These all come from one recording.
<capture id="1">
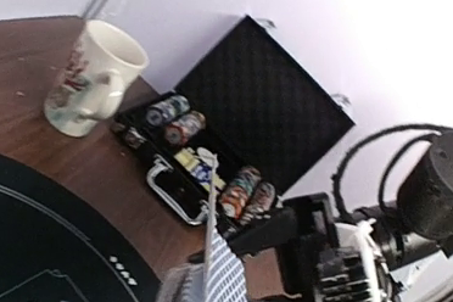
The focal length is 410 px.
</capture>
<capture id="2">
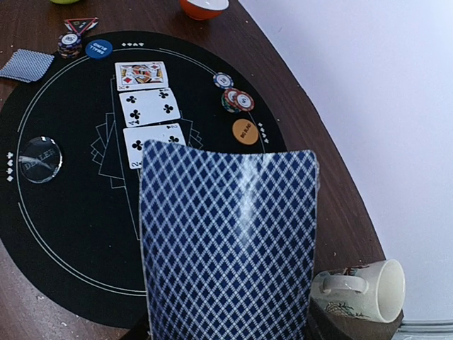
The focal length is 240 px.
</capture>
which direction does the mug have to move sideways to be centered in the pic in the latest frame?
left
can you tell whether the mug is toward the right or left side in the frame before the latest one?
left
